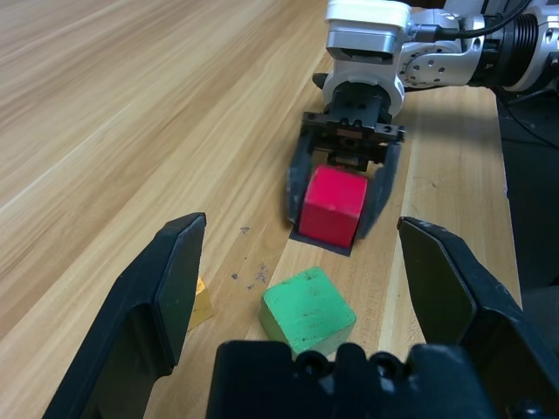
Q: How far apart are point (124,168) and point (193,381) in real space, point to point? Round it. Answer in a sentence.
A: Going straight from point (124,168) to point (193,381) covers 21 cm.
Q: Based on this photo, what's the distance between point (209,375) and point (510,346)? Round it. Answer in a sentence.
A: The distance of point (209,375) from point (510,346) is about 17 cm.
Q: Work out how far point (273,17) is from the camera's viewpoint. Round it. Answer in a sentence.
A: Measured from the camera, point (273,17) is 58 cm away.
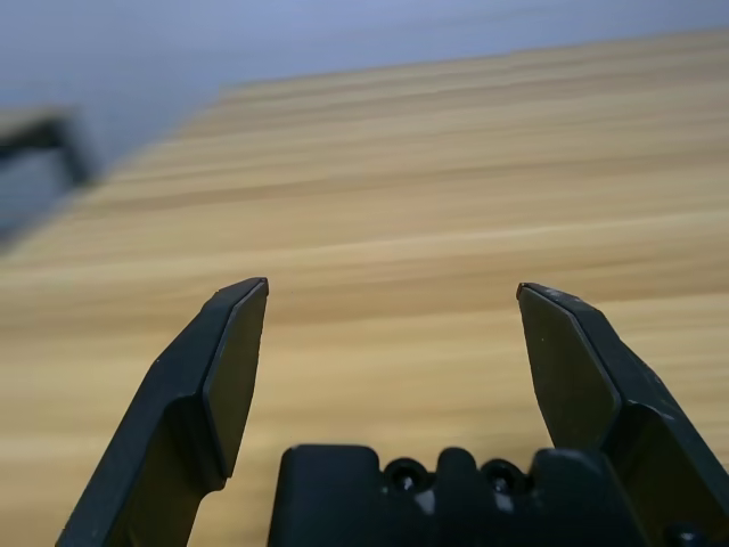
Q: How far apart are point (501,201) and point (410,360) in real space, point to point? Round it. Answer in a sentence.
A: Going straight from point (501,201) to point (410,360) covers 18 cm.
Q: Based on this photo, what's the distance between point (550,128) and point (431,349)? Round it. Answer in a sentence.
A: The distance of point (550,128) from point (431,349) is about 36 cm.
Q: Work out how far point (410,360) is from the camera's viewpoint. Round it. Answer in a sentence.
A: Measured from the camera, point (410,360) is 21 cm away.
